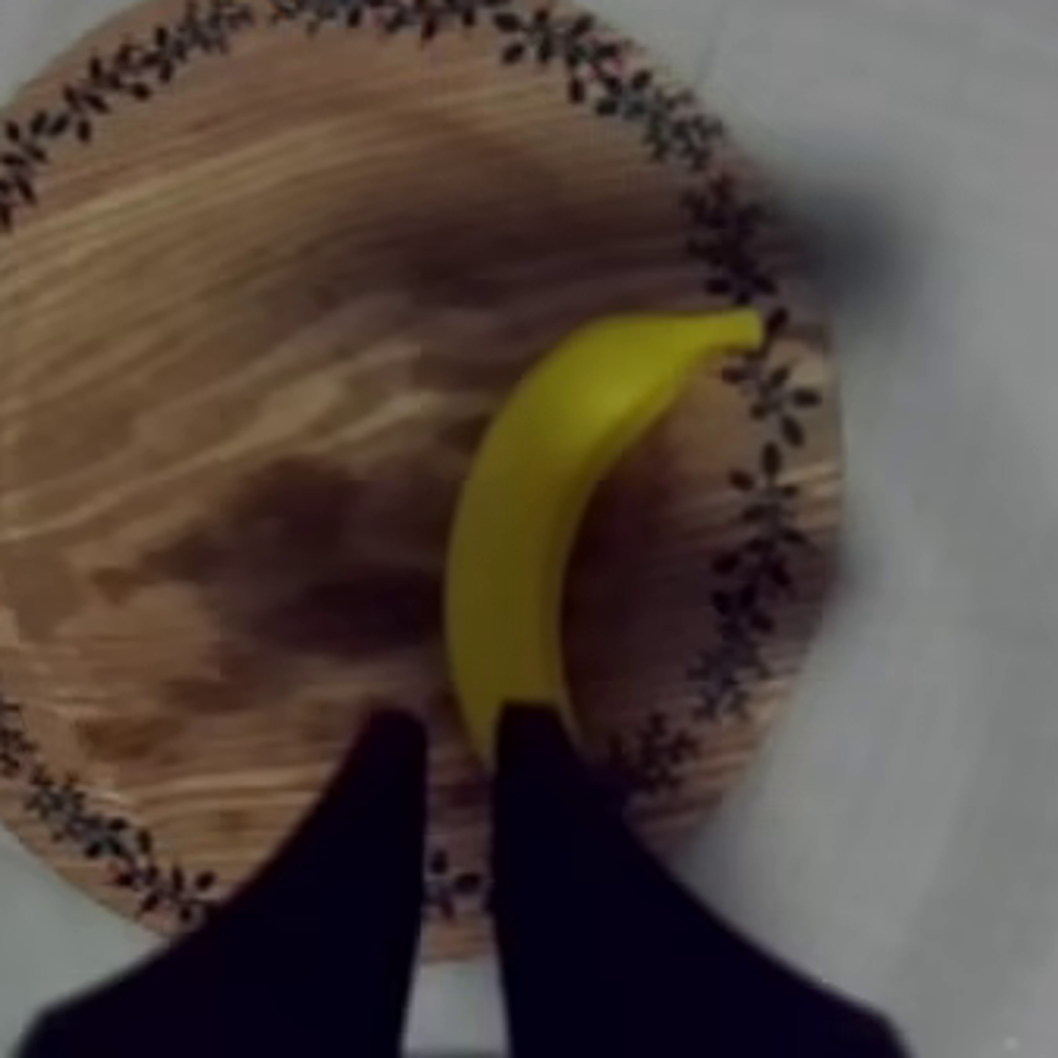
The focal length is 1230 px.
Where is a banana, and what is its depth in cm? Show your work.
Location: (591, 397)
Edges: (465, 722), (657, 316)
Apparent size = sqrt((657 - 465)^2 + (722 - 316)^2) = 449 px
Physical size: about 11.6 cm
Distance from the camera = focal length * physical size / apparent size = 1230 * 11.6 / 449 = 31.8 cm
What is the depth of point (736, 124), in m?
0.34
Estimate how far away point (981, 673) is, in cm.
32.5
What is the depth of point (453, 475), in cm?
34.4
